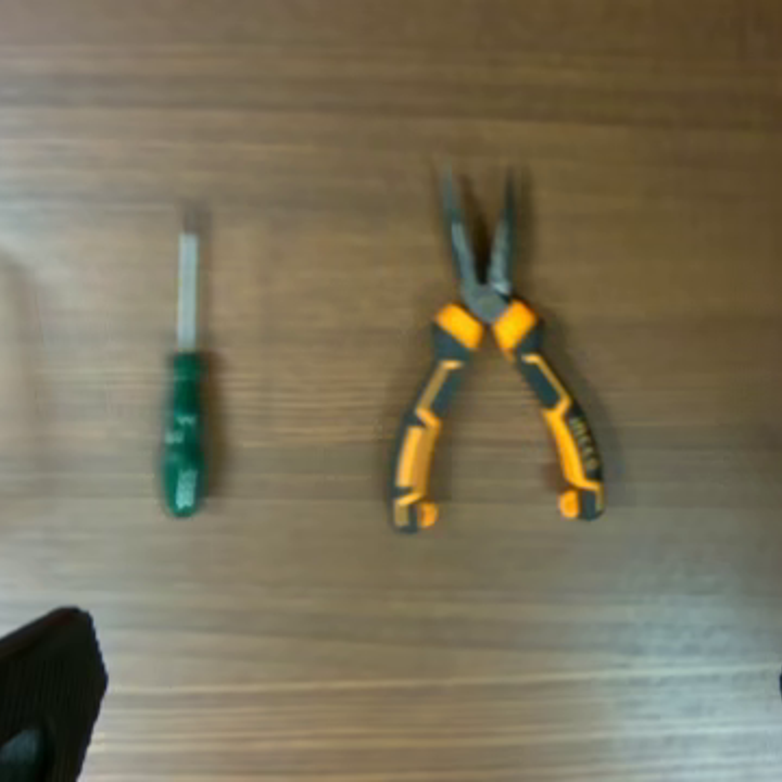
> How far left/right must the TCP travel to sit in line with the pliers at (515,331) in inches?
right by 1.1
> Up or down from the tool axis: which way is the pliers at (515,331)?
down
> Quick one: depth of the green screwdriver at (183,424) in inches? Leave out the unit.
12.0
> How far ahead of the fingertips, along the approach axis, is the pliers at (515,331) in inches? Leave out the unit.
8.2
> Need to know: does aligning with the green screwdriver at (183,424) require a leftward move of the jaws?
yep
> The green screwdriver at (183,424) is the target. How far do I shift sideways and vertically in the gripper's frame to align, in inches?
left by 4.5, down by 2.7
